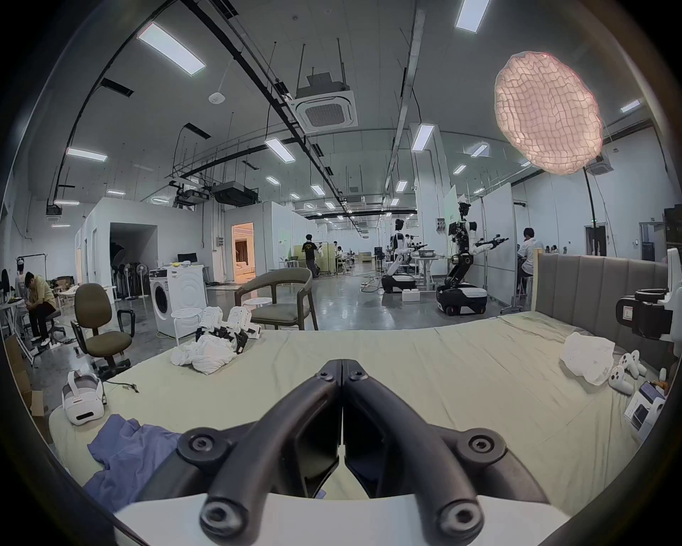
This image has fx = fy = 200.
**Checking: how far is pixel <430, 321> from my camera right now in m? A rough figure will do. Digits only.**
2.3

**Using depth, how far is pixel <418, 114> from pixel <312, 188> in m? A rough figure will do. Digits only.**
4.7

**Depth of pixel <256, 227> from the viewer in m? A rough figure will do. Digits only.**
6.9

